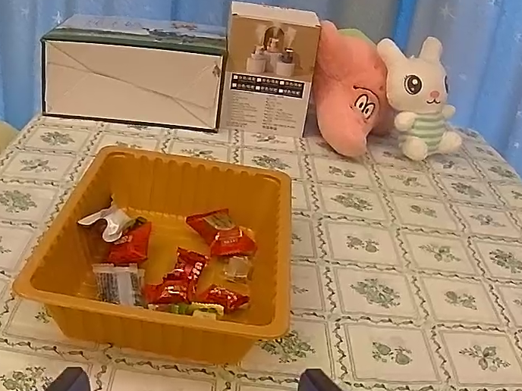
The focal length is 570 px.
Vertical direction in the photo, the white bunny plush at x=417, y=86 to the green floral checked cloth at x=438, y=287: down.
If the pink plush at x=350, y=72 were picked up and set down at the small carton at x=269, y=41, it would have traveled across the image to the left.
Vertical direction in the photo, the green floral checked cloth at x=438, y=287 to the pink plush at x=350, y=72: up.
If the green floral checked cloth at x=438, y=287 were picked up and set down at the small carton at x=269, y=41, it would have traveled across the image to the left.
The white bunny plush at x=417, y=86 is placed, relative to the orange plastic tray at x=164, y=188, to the right in this shot.
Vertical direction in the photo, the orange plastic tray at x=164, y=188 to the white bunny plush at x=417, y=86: up.
